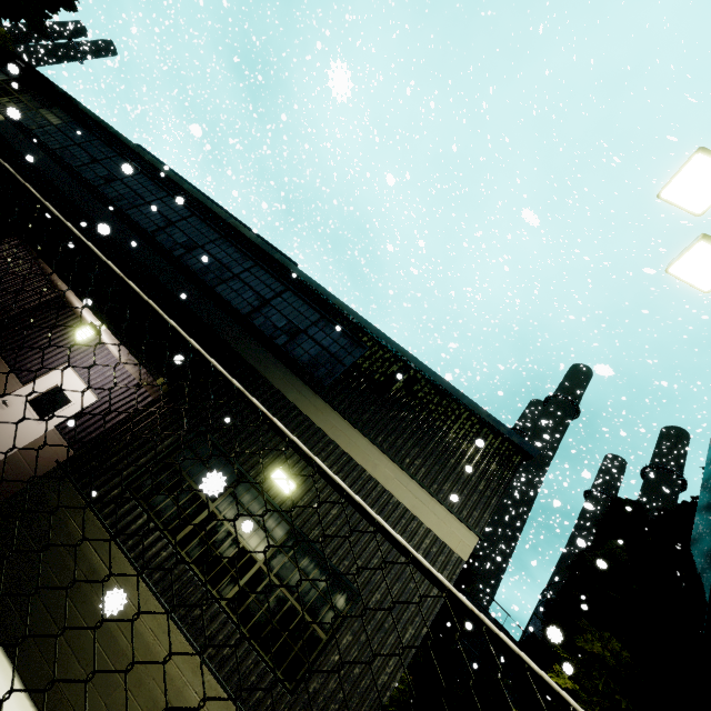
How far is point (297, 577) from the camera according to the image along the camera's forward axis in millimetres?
5590

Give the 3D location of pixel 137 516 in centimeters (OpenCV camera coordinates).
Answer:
(-344, 253, 561)

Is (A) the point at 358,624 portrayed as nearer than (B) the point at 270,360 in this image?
Yes

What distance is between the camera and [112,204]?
382 inches

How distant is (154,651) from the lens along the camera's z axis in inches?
187

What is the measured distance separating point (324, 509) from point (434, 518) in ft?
6.41

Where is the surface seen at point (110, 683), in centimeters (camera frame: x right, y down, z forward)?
(-311, 417, 451)

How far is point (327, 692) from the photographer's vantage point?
477 cm

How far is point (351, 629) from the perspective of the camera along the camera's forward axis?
5.20m

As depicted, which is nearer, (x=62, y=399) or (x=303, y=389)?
(x=303, y=389)

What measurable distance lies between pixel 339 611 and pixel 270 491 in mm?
2100

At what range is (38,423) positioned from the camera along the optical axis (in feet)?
26.6

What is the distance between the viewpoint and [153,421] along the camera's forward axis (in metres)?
6.50

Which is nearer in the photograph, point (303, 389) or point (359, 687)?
point (359, 687)

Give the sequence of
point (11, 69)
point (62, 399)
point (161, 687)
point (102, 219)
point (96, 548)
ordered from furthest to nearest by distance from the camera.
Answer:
1. point (102, 219)
2. point (62, 399)
3. point (11, 69)
4. point (96, 548)
5. point (161, 687)

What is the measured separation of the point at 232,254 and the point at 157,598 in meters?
7.61

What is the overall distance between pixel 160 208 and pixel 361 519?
32.5ft

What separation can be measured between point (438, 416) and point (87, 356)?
29.3 ft

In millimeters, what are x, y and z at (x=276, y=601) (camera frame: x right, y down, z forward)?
(-1200, 3718, 5371)

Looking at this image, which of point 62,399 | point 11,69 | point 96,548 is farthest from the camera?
point 62,399

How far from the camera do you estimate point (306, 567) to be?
569 cm

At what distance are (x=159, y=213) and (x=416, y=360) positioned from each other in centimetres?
826

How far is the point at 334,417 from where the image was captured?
7105 millimetres
